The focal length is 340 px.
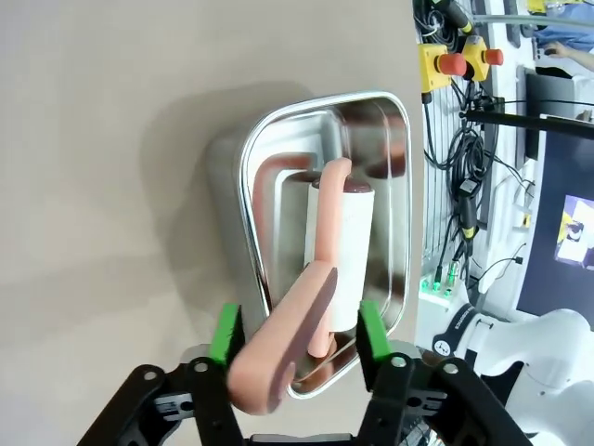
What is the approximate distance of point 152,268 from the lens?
6.97 inches

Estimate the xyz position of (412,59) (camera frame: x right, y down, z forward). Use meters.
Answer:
(0.111, -0.160, 0.280)

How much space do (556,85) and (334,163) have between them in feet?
3.530

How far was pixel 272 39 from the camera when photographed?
18.7 cm

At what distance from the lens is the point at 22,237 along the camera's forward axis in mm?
125

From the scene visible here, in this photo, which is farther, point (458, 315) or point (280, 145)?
point (458, 315)

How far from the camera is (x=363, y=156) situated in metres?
0.231

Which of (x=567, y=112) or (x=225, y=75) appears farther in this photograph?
(x=567, y=112)

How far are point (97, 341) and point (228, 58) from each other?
17.8cm

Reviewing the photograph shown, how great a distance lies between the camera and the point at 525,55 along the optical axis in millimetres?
837

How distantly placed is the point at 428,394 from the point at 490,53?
2.362 ft

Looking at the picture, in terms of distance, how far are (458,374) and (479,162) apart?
776 millimetres

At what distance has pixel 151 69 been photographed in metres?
0.148

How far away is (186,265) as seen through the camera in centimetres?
19.0

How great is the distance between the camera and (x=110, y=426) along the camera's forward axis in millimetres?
72

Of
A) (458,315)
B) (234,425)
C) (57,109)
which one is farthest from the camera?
(458,315)

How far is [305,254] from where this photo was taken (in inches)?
9.34

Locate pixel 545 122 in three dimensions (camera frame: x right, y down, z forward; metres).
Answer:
(0.438, -0.186, 0.457)

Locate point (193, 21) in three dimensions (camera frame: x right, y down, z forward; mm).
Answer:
(-56, -111, 153)

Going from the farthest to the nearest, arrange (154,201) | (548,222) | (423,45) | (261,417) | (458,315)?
(548,222) → (458,315) → (423,45) → (261,417) → (154,201)

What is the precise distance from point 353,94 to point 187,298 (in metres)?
0.151

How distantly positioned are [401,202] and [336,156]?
2.24 inches

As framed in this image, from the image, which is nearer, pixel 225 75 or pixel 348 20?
pixel 225 75
